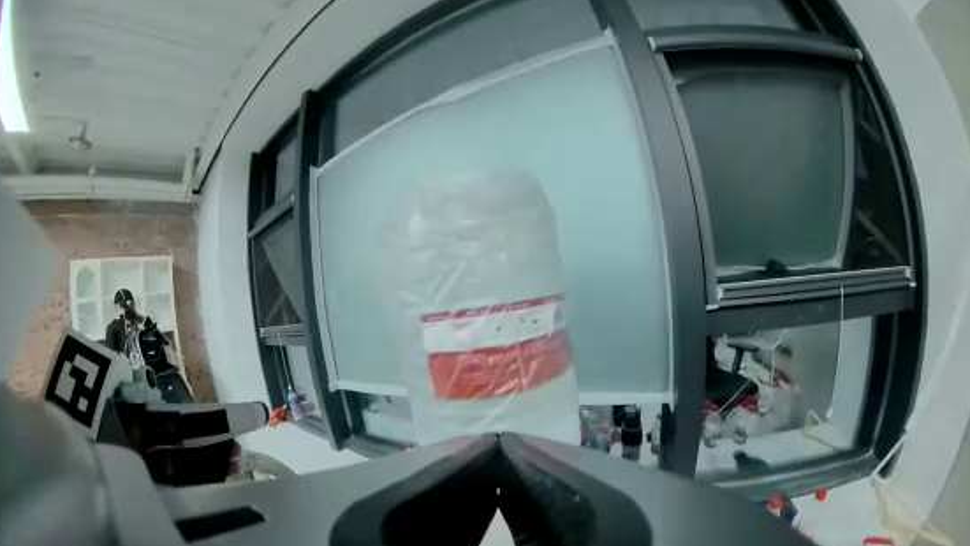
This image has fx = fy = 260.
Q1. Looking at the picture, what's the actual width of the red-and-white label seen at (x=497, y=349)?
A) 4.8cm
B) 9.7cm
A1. B)

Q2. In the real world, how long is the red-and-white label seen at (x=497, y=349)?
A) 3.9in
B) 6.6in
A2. B)

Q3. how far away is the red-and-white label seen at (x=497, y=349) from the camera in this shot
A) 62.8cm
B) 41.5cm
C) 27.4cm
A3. C)

